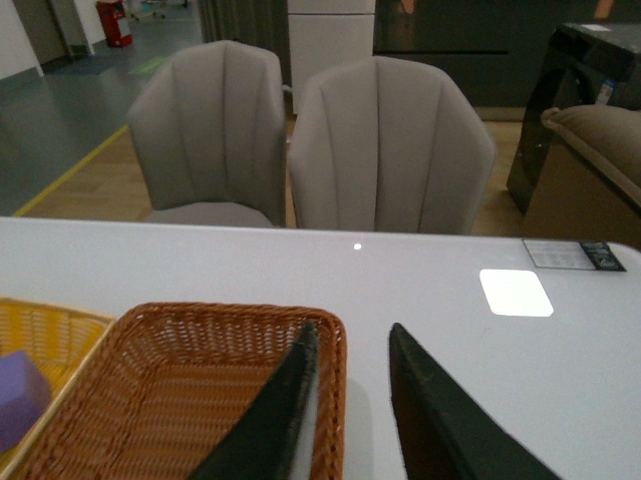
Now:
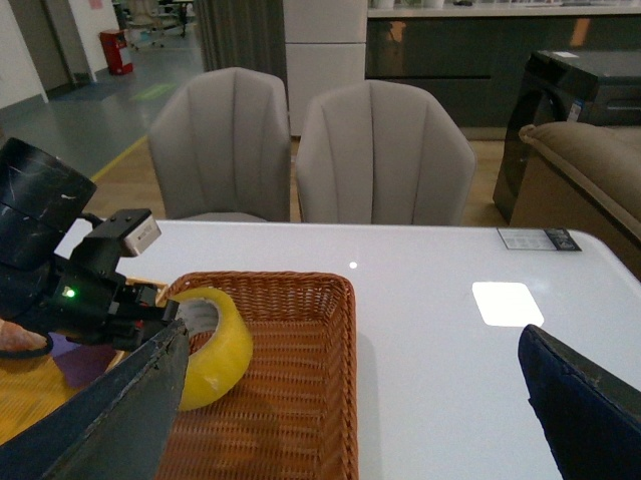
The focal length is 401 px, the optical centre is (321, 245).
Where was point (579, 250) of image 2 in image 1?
[623, 270]
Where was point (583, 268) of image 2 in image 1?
[626, 291]
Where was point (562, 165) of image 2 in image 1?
[590, 155]
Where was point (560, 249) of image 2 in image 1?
[599, 268]
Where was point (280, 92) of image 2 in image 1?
[275, 69]
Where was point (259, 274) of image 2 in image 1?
[229, 307]
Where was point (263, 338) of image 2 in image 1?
[231, 390]
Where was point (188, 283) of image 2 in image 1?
[140, 316]
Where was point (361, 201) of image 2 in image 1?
[363, 197]
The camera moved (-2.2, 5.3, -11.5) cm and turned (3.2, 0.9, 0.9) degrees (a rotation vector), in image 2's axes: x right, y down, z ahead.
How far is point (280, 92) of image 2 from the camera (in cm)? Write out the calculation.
Match in image 1: (275, 69)
Lens distortion: small
Without the rotation = (275, 69) rotated by (-3.2, -0.9, -0.9) degrees = (267, 96)
Parallax in x = 267 − 280 = -13 px
Pixels from centre = 267 − 321 = -54 px
Depth = (focal length × move right − pixels from centre × move ahead) / parallax = (401 × (-2.2) − (-54) × (-11.5)) / (-13) = (-882.2 − 621) / (-13) = -1503.2 / (-13) = 115.6 cm
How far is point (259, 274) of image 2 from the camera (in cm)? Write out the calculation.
Match in image 1: (229, 307)
Lens distortion: small
Without the rotation = (229, 307) rotated by (-3.2, -0.9, -0.9) degrees = (223, 332)
Parallax in y = 332 − 274 = 58 px
Pixels from centre = 332 − 245 = 87 px
Depth = (focal length × move down − pixels from centre × move ahead) / parallax = (401 × 5.3 − 87 × (-11.5)) / 58 = (2125.3 − (-1000.5)) / 58 = 3125.8 / 58 = 53.9 cm
